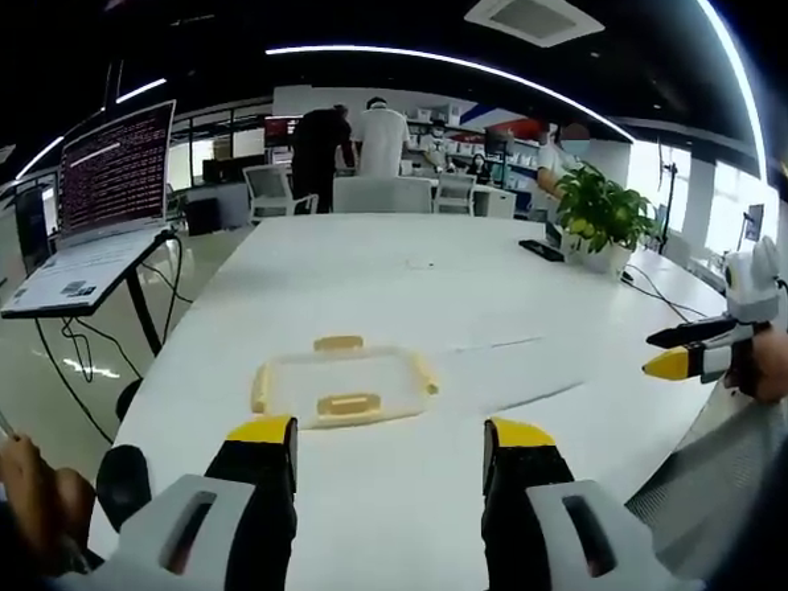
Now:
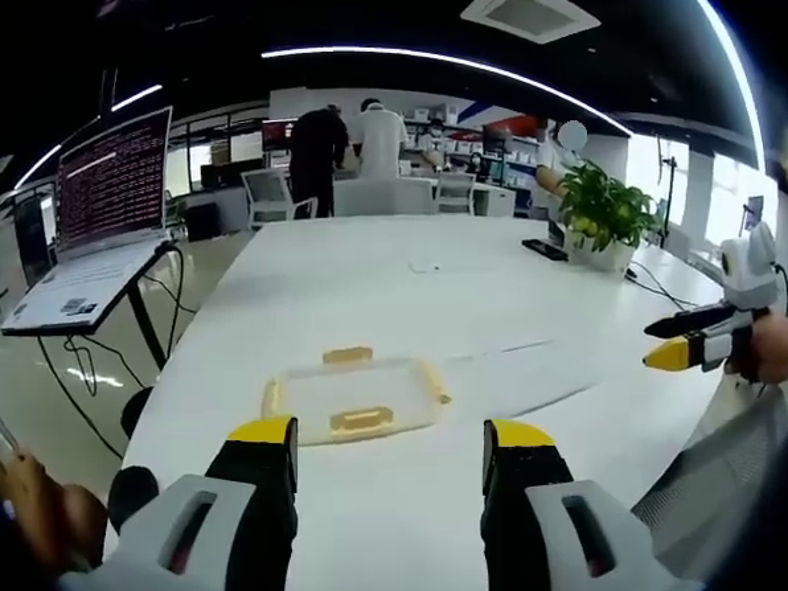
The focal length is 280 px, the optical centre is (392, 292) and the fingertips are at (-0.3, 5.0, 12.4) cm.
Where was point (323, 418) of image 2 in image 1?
[312, 403]
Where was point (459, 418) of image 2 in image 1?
[448, 408]
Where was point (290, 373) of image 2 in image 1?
[281, 358]
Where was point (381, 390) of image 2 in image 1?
[370, 378]
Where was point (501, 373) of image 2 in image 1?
[492, 366]
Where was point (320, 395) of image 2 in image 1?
[310, 381]
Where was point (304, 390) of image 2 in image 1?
[294, 375]
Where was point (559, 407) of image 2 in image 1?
[552, 402]
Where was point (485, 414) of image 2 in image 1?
[476, 406]
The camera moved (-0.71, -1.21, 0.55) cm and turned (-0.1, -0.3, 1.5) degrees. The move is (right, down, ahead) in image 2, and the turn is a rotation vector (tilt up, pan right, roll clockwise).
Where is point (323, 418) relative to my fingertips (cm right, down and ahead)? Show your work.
Same point in image 1: (312, 403)
Lens distortion: too large to triangulate
Depth by eye ≈ 26.9 cm
Right of the camera ≈ -7.3 cm
Down from the camera ≈ 13.4 cm
Offset = (right, down, depth) - fingertips = (-7.3, 13.4, 26.9) - (-0.3, 5.0, 12.4) = (-7.0, 8.4, 14.5) cm
Between the fingers? no
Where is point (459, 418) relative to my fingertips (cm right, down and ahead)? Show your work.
Same point in image 1: (448, 408)
Lens distortion: too large to triangulate
Depth by eye ≈ 27.4 cm
Right of the camera ≈ 7.2 cm
Down from the camera ≈ 13.6 cm
Offset = (right, down, depth) - fingertips = (7.2, 13.6, 27.4) - (-0.3, 5.0, 12.4) = (7.5, 8.6, 15.0) cm
Between the fingers? no
